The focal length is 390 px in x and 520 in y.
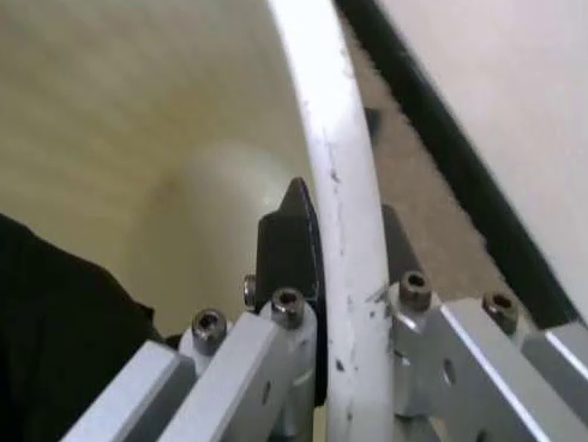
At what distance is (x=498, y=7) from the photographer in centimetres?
27.8

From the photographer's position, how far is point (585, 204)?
296mm

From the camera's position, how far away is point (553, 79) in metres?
0.269

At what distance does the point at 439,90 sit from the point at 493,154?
65mm

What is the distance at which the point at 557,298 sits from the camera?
0.362m

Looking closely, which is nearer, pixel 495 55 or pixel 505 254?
pixel 495 55

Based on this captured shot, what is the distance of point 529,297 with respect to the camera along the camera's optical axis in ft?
1.269

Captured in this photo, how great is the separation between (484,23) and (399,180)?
14.6 cm

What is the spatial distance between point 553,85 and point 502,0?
5.6 centimetres

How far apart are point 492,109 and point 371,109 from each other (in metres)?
0.125

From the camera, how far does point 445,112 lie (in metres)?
0.375

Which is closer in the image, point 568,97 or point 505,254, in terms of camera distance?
point 568,97

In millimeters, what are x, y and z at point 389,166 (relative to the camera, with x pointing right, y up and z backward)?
(99, 44, -413)

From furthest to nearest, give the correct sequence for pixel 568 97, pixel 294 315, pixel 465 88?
pixel 465 88, pixel 568 97, pixel 294 315

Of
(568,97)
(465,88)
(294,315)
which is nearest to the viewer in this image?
(294,315)

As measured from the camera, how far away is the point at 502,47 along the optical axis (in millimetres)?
291

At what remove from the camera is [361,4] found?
400 mm

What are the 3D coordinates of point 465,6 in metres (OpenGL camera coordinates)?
(0.132, 0.124, -0.301)

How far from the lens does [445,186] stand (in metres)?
0.413

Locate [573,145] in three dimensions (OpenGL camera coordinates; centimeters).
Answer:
(19.6, 4.0, -28.1)

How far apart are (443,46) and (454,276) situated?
0.557 ft

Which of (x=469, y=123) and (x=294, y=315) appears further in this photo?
(x=469, y=123)
